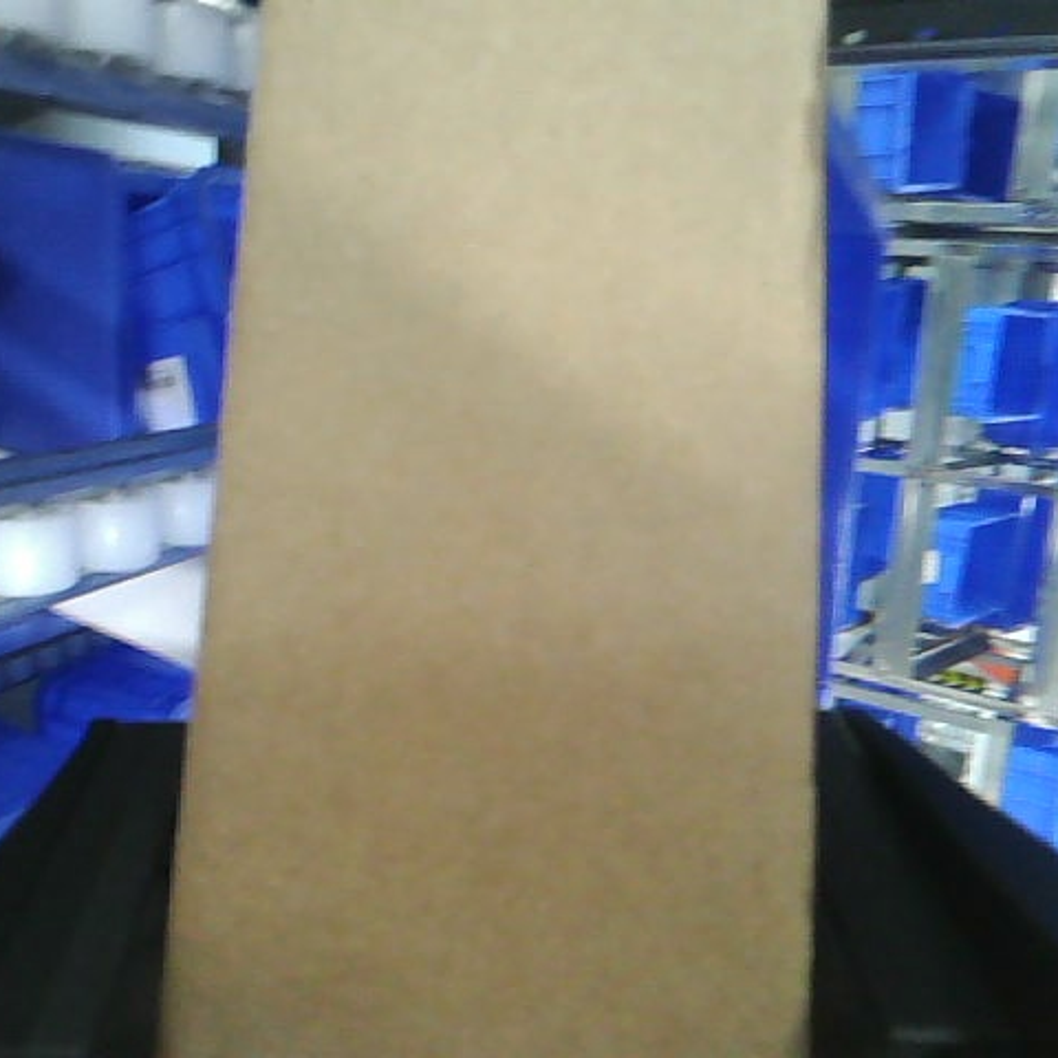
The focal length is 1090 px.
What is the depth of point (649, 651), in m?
0.089
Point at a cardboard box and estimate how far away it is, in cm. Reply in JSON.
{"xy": [508, 532], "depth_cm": 9.0}
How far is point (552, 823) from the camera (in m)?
0.087
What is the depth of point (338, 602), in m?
0.090
